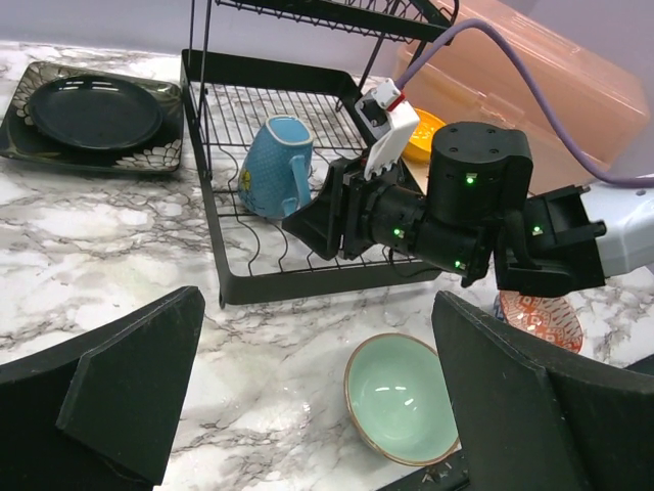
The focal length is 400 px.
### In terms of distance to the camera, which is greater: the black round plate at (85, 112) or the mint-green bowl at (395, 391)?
the black round plate

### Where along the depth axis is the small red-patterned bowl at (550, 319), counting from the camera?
53.5 centimetres

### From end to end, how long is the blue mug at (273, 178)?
11.9 centimetres

